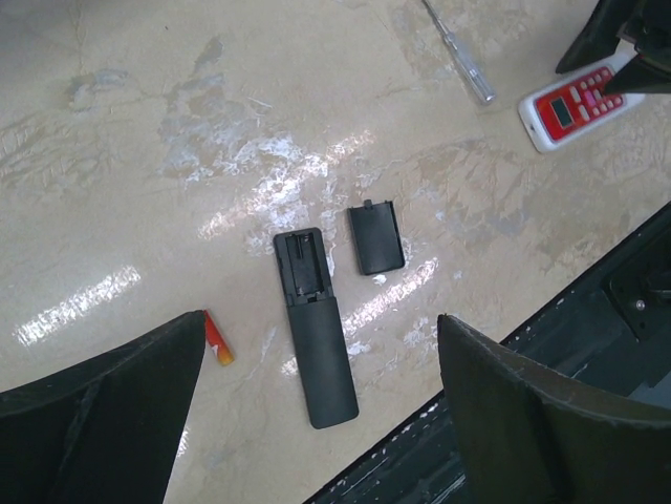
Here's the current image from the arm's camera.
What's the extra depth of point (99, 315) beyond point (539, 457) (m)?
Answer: 0.211 m farther.
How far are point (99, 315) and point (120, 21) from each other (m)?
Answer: Estimated: 0.216 m.
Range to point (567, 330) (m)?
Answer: Estimated at 0.370 m.
